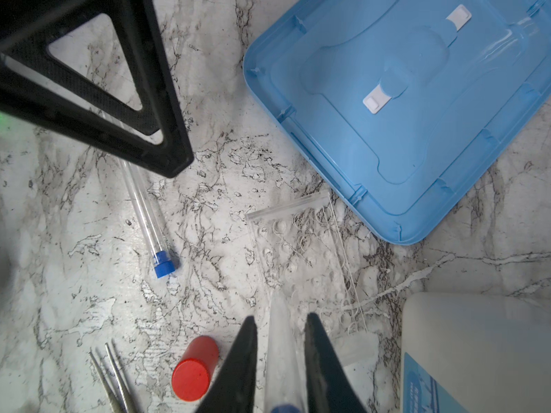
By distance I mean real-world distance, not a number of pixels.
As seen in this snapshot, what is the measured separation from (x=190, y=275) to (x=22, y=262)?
14.8 centimetres

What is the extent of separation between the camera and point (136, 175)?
223 millimetres

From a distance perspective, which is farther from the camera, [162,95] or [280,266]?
[280,266]

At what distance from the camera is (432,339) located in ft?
0.59

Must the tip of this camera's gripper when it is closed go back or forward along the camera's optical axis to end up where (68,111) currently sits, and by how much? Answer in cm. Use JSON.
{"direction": "back", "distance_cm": 2.3}

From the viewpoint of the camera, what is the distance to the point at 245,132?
23.3 cm

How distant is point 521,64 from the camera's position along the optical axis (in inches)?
9.94

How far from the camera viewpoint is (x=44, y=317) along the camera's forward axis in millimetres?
210

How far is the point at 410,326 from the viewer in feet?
0.69

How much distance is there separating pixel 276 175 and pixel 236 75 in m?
0.11

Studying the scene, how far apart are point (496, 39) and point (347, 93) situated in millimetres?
188

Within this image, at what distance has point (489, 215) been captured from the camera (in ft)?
0.80

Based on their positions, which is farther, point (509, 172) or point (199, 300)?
point (509, 172)

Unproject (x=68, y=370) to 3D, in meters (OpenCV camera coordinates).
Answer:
(-0.180, 0.134, 0.209)

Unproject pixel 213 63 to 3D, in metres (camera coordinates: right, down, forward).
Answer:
(-0.065, -0.139, 0.236)

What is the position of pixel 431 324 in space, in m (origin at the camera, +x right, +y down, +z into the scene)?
(0.123, 0.087, 0.184)

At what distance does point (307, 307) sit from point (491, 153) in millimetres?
239

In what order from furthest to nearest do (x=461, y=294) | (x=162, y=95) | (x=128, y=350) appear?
(x=461, y=294) → (x=128, y=350) → (x=162, y=95)

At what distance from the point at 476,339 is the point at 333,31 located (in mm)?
277

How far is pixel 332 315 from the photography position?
0.23m

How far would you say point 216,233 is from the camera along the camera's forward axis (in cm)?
22.5

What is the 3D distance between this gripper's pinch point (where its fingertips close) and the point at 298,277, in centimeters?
13.4

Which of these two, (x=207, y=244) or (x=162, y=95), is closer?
(x=162, y=95)

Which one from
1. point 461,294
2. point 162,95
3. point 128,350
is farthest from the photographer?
point 461,294

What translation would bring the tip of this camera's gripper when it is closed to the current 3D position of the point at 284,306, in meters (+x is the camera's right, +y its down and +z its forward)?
(0.009, 0.042, 0.128)

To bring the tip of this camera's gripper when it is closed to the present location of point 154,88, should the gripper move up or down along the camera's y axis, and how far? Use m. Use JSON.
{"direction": "up", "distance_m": 0.087}

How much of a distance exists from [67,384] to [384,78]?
40.3 cm
